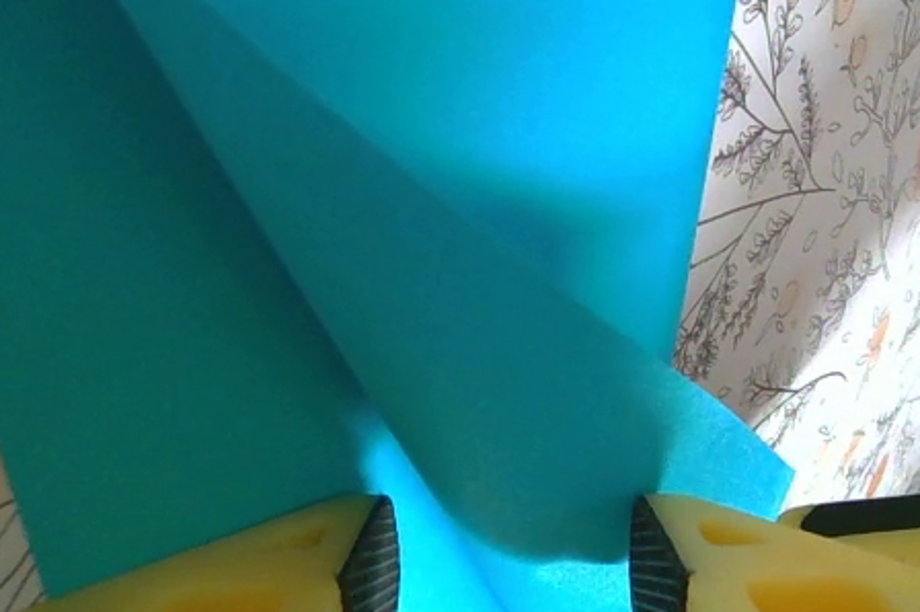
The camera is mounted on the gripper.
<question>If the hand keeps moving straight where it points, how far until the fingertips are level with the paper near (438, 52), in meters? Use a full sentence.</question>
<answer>Counting only the direction the gripper points, the paper near (438, 52) is ahead of the jaw tips by 0.009 metres.</answer>
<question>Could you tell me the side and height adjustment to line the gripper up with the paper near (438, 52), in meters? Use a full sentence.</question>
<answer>You point straight at the paper near (438, 52) after moving 0.008 metres to the left and 0.054 metres up.</answer>
